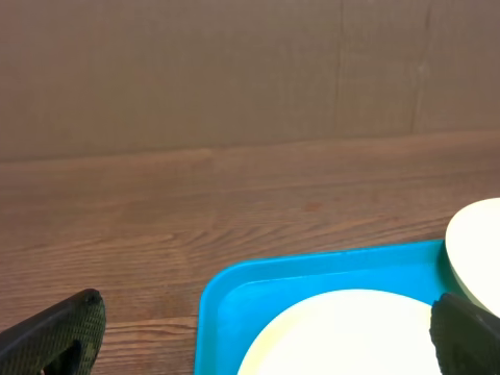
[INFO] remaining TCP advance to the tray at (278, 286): 17.5cm
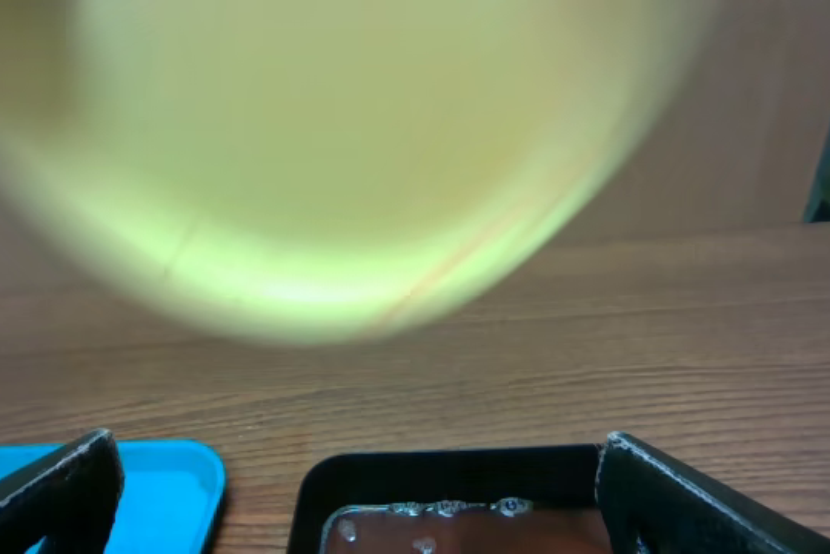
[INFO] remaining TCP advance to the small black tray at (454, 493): 13.3cm
